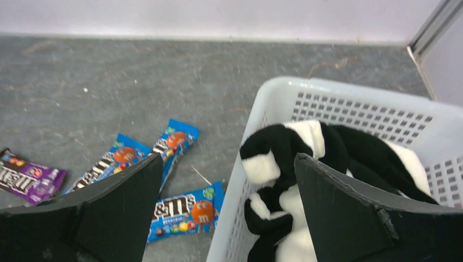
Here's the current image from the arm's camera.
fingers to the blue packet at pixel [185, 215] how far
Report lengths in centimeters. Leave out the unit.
18.5
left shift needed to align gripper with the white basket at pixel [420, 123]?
No
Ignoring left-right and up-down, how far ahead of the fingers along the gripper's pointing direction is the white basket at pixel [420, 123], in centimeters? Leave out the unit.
11.2
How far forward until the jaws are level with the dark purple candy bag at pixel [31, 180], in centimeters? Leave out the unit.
8.0
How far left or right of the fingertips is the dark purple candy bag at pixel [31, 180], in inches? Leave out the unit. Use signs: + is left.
11.4
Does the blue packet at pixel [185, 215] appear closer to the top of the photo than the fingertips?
No
